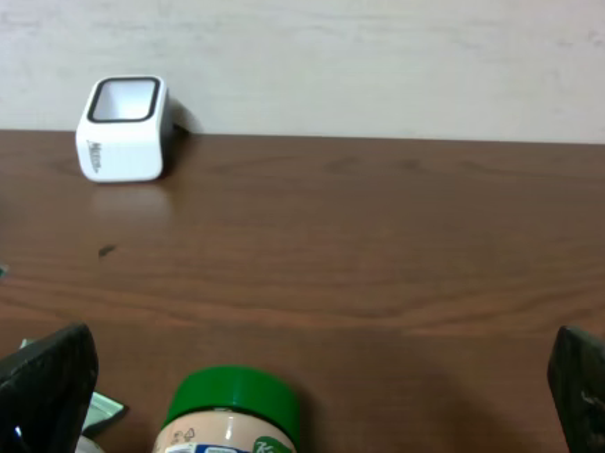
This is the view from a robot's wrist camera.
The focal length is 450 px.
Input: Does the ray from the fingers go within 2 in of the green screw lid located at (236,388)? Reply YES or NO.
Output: NO
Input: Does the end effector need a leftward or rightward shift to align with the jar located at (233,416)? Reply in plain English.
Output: With the gripper as reference, the jar located at (233,416) sits to the left.
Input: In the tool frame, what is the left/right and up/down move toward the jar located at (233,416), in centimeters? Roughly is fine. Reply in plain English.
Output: To line the gripper up with the jar located at (233,416) in its own frame, it should move 4 cm to the left and 9 cm down.
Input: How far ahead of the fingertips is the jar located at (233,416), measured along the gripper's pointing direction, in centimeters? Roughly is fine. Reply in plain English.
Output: The fingertips would draw level with the jar located at (233,416) after a forward move of 7 cm.
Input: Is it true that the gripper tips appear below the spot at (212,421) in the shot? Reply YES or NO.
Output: NO.
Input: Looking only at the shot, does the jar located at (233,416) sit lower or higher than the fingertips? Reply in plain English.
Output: The jar located at (233,416) is lower in the shot.
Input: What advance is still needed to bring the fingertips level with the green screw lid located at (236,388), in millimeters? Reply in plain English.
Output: Looking down the gripper's axis, the fingertips are behind the green screw lid located at (236,388) by 79 mm.
